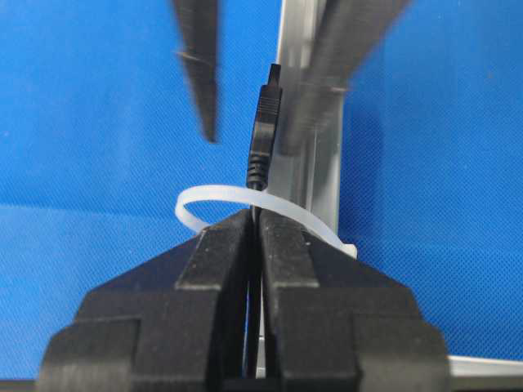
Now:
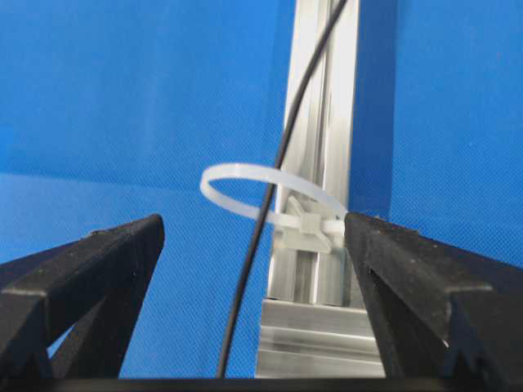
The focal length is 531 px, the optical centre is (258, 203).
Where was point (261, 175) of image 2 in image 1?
[236, 195]
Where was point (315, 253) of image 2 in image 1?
hidden
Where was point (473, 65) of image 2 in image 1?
[465, 85]
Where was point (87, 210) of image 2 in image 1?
[54, 239]
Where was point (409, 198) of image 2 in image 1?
[402, 223]
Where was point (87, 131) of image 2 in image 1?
[58, 156]
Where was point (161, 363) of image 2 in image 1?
out of view
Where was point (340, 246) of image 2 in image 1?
hidden
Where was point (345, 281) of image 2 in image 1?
hidden
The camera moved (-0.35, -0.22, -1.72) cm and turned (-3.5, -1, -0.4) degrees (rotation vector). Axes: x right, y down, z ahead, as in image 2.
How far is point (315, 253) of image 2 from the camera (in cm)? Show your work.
In image 1: hidden, so can't triangulate
Estimated depth ≈ 20.8 cm
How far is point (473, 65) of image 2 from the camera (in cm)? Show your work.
In image 1: (465, 85)
Lens distortion: small
With the camera's turn undone = (465, 85) rotated by (3.5, 1, 0.4) degrees = (480, 51)
Parallax in y = 51 − 65 = -14 px
Pixels from centre = 51 − 203 = -152 px
Depth = (focal length × move down − pixels from centre × move ahead) ÷ parallax = (531 × (-0.22) − (-152) × (-1.72)) ÷ (-14) = (-116.82 − 261.44) ÷ (-14) = -378.26 ÷ (-14) = 27.0 cm
